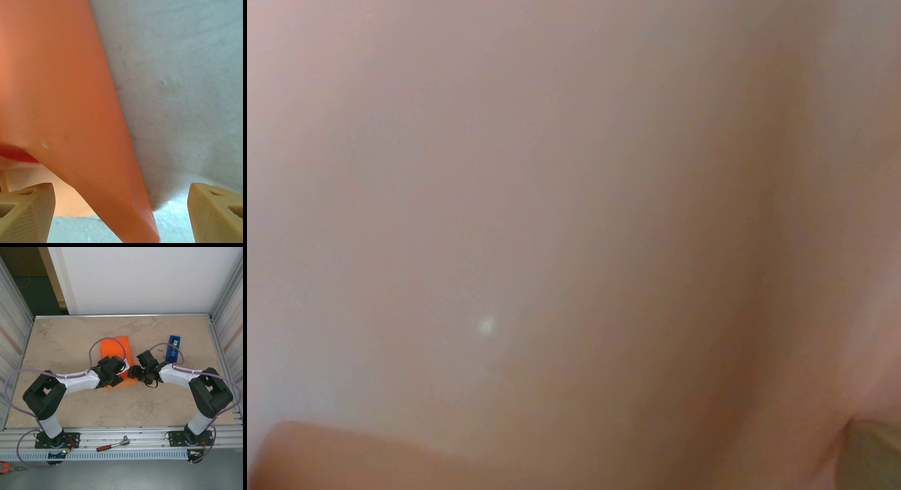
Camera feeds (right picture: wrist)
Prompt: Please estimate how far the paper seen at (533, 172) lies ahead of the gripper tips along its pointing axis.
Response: 22 millimetres ahead.

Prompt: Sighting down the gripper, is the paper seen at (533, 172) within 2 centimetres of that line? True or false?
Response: false

